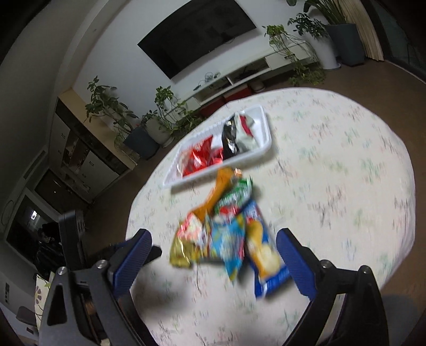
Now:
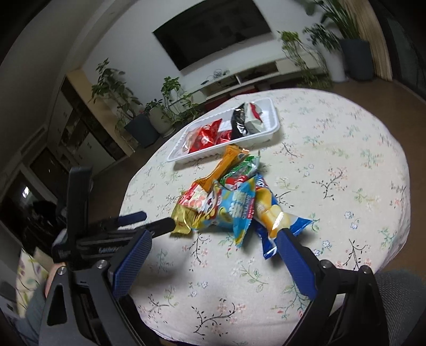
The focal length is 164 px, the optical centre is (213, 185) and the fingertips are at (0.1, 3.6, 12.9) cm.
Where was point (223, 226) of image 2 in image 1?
[219, 261]
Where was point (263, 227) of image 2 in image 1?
[255, 264]
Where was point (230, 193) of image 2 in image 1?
[219, 235]
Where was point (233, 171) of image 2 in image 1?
[226, 198]
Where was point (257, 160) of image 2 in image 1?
[249, 187]
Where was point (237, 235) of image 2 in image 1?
[230, 274]
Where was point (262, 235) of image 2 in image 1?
[255, 272]
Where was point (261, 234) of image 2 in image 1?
[254, 270]
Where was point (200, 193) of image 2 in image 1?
[195, 226]
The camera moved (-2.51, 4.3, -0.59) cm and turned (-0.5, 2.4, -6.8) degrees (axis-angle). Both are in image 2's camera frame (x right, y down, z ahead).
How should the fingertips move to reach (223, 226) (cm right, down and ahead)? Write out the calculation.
In image 1: (219, 261)
Lens distortion: too large to triangulate
Depth by eye ≈ 20.3 cm
Right of the camera ≈ 1.4 cm
Down from the camera ≈ 5.3 cm
From the fingertips = (right, down, depth) − fingertips = (1.4, 5.3, 20.3) − (0.1, 3.6, 12.9) = (1.3, 1.7, 7.4) cm
Would closing now pinch that exact spot? no
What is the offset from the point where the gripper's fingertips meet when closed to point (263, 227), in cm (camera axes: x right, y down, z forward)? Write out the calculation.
In image 1: (255, 264)
Lens distortion: too large to triangulate
Depth by eye ≈ 16.6 cm
Right of the camera ≈ 5.4 cm
Down from the camera ≈ 4.5 cm
From the fingertips = (right, down, depth) − fingertips = (5.4, 4.5, 16.6) − (0.1, 3.6, 12.9) = (5.3, 0.9, 3.7) cm
Would closing now pinch that exact spot? no
